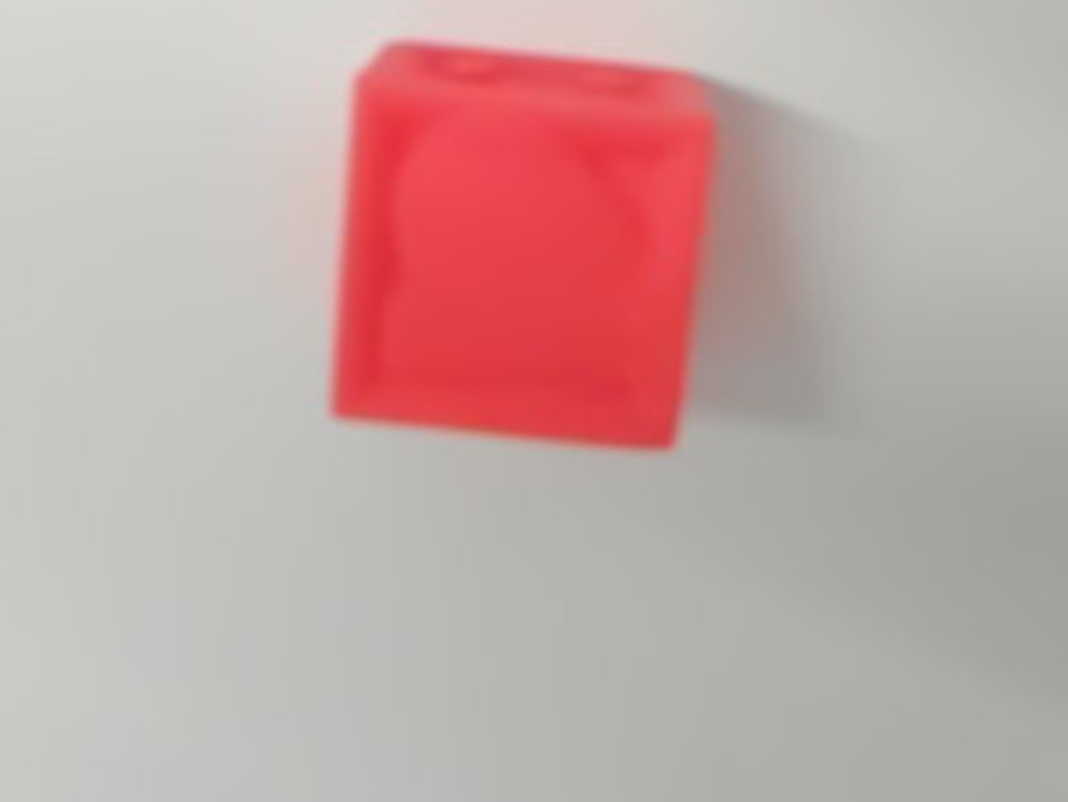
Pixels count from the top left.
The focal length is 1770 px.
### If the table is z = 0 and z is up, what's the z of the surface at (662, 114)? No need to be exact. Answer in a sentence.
It's 0.05 metres up.

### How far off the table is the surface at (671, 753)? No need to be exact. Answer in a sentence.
It's 0.00 metres up.

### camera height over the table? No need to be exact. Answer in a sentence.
It's 0.31 metres up.

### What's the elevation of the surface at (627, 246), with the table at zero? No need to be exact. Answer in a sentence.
It's 0.05 metres up.

